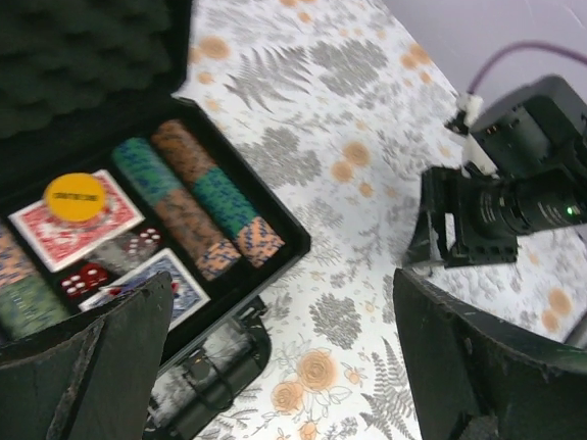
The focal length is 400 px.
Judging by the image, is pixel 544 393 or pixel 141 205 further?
pixel 141 205

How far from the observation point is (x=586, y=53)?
1.919 feet

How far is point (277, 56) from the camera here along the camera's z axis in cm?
57.4

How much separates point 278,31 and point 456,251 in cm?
41.4

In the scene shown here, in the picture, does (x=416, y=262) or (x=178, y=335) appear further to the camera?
(x=416, y=262)

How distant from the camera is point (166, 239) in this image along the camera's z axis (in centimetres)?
38.3

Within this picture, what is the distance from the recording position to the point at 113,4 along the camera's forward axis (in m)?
0.309

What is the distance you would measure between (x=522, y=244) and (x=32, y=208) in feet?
2.024

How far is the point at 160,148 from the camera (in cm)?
41.0

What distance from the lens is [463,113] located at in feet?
1.413

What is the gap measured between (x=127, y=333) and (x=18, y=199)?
31.5 cm

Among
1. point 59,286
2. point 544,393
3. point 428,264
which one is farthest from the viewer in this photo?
point 428,264

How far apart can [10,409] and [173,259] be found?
1.060ft

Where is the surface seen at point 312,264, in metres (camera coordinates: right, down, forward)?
(0.022, 0.051, 0.454)

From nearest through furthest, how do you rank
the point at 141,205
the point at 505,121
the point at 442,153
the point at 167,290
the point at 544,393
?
1. the point at 544,393
2. the point at 167,290
3. the point at 505,121
4. the point at 141,205
5. the point at 442,153

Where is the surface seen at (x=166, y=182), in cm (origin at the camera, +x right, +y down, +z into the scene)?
(-12.2, -3.6, 38.4)

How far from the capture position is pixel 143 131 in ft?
1.328

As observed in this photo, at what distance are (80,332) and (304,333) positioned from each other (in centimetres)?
34.8

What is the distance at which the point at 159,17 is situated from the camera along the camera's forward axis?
349mm

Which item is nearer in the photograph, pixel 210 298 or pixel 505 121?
pixel 505 121

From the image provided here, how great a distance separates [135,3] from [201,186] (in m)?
0.165

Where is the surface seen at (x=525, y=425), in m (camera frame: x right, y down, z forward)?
(0.039, 0.035, 0.067)

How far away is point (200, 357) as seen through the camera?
33.0cm
